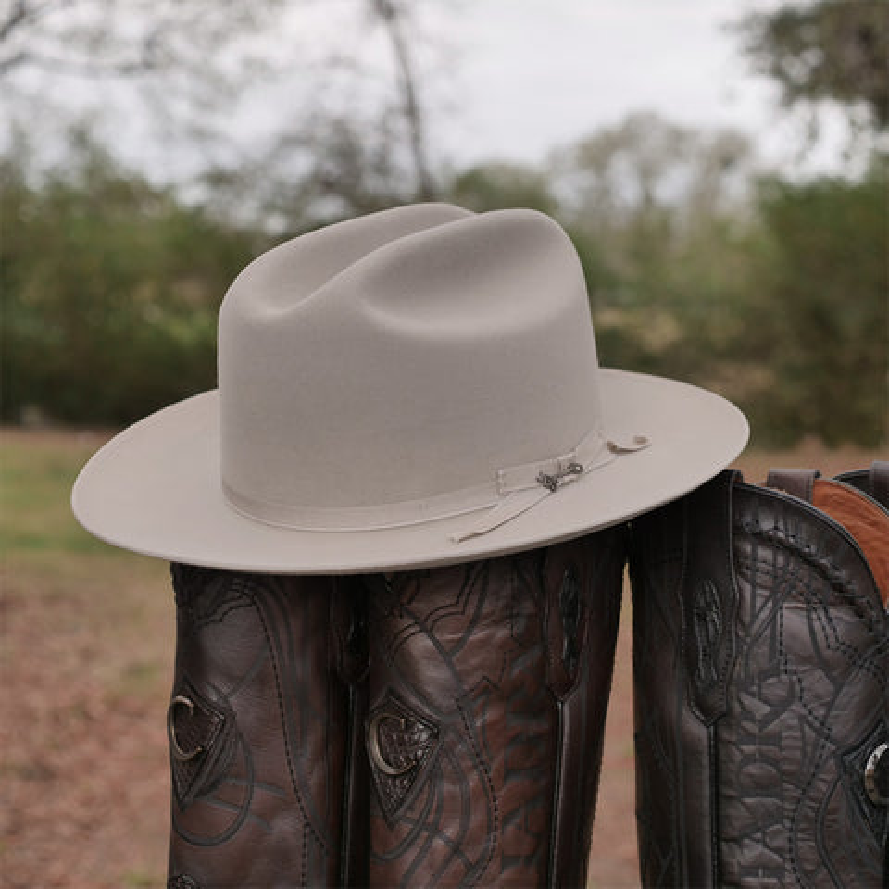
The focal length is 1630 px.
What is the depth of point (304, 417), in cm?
80.9
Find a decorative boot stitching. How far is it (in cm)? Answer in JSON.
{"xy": [399, 752], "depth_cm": 81.8}
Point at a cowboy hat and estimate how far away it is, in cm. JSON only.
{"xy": [406, 410], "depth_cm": 79.8}
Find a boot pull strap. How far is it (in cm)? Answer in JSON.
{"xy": [710, 597], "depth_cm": 82.5}
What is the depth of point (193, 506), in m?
0.890
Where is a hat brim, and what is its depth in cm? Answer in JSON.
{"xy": [206, 530], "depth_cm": 85.1}
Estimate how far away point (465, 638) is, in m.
0.811
